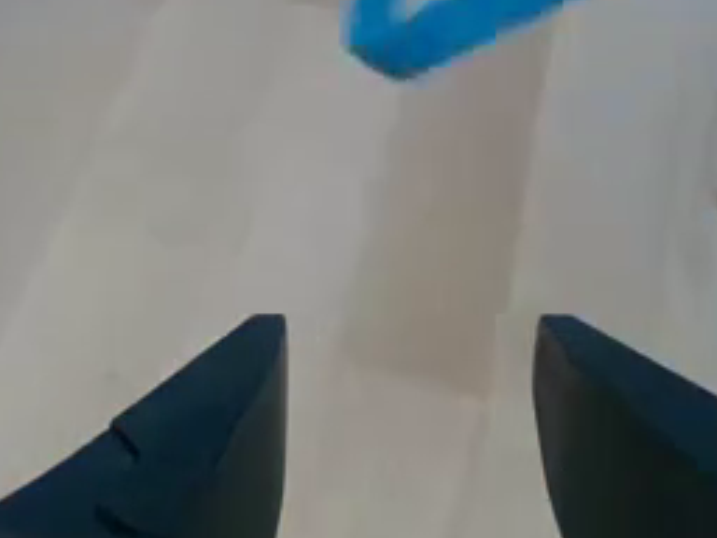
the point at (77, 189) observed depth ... 28.7 cm
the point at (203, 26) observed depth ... 32.0 cm
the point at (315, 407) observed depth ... 26.0 cm
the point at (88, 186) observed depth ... 28.7 cm
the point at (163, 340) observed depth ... 26.6 cm
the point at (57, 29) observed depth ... 31.5 cm
